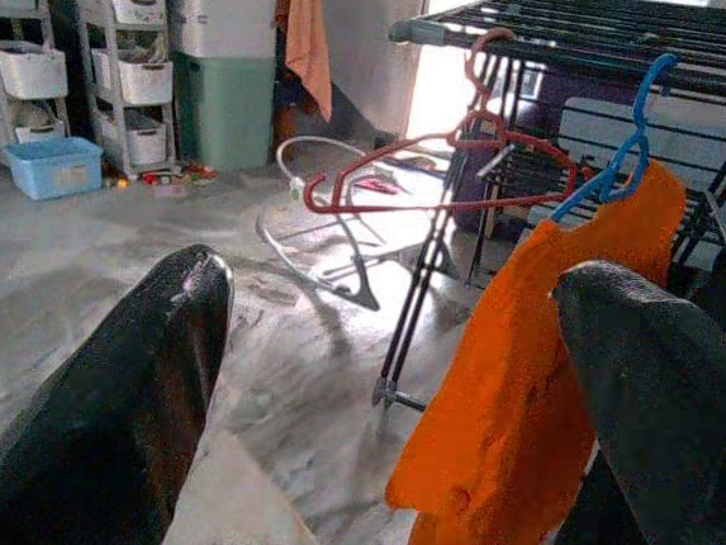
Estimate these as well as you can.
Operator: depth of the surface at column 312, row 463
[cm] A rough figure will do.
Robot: The depth is 100 cm.
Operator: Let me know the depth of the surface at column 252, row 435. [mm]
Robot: Close to 1034 mm.
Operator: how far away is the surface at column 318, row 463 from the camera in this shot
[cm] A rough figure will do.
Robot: Its depth is about 100 cm.
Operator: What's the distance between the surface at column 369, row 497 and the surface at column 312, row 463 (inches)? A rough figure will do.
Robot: Around 5 in.
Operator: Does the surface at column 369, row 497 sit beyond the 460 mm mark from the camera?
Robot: Yes
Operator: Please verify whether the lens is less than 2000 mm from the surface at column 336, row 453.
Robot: Yes
